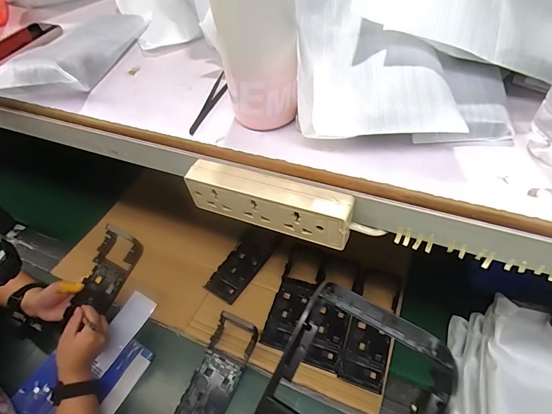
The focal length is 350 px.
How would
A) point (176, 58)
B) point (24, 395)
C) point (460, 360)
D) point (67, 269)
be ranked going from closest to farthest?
1. point (176, 58)
2. point (460, 360)
3. point (24, 395)
4. point (67, 269)

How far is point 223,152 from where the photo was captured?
363 millimetres

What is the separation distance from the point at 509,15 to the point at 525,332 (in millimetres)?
413

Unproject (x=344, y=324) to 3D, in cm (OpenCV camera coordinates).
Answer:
(5.7, 9.9, 29.2)

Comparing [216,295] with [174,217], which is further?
[174,217]

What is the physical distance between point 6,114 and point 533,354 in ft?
2.670

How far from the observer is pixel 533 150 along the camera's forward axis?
307 mm

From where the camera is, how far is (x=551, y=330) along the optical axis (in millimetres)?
496

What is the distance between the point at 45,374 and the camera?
0.709 meters

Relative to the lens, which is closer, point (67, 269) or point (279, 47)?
point (279, 47)

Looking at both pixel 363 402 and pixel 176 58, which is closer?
pixel 176 58

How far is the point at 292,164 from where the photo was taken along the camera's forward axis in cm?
33.4

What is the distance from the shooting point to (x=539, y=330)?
491 millimetres

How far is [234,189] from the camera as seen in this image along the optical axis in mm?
346

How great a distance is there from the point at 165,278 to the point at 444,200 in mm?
645

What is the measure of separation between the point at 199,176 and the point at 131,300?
0.543 metres

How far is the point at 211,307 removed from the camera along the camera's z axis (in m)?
0.744

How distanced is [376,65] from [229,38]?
0.463ft

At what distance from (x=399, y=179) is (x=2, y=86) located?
49.5 centimetres

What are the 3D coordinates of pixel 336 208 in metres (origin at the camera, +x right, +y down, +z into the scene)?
(0.054, 0.001, 0.310)

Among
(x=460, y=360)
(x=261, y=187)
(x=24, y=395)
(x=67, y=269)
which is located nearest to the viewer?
(x=261, y=187)

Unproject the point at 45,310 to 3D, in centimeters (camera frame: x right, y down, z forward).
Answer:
(-45.4, 20.4, 68.2)

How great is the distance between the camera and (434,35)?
0.314 meters
